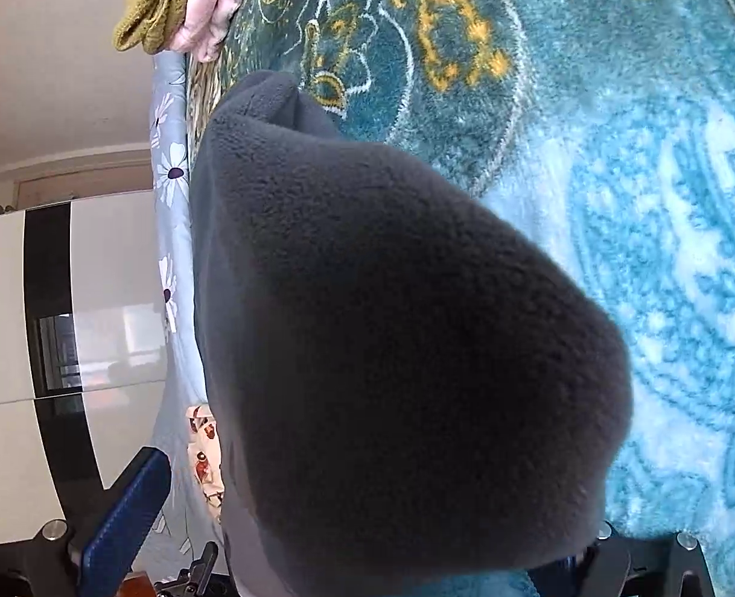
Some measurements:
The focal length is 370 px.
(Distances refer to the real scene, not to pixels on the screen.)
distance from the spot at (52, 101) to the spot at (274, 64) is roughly 9.7 ft
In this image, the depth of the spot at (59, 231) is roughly 4.7 ft.
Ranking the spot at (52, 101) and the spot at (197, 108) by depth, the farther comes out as the spot at (52, 101).
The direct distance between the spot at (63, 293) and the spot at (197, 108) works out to 5.0 ft.
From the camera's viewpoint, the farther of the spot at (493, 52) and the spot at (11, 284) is the spot at (11, 284).
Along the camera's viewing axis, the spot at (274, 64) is 0.7 ft out.
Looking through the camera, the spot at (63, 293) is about 4.6 ft away.
